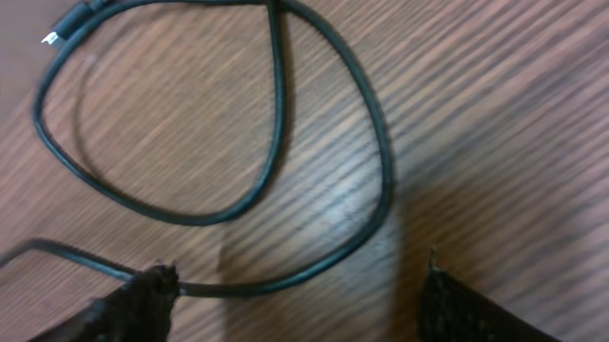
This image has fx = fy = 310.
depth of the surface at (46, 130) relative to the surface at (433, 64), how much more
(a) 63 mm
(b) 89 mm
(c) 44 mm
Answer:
a
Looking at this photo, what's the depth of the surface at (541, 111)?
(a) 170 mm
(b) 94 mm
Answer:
b
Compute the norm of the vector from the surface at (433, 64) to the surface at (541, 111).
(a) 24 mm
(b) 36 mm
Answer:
b
